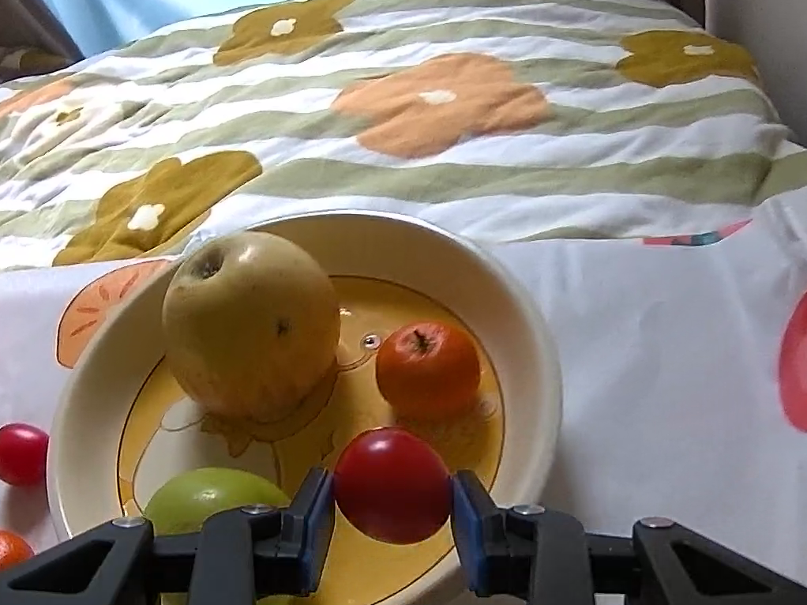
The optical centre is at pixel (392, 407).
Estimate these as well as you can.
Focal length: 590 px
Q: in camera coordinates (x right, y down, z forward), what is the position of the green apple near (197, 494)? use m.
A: (-0.057, 0.045, 0.168)
